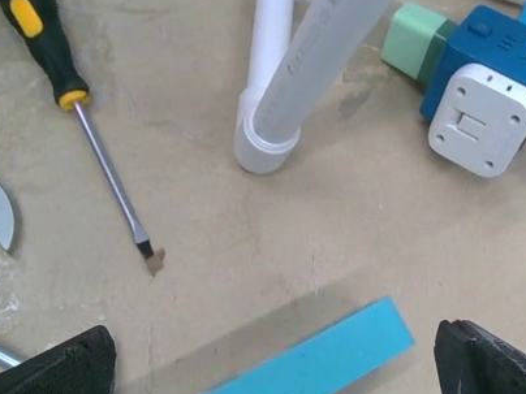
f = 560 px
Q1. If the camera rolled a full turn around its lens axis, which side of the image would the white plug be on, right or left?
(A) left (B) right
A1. (B)

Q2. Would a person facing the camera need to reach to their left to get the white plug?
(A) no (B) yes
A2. (B)

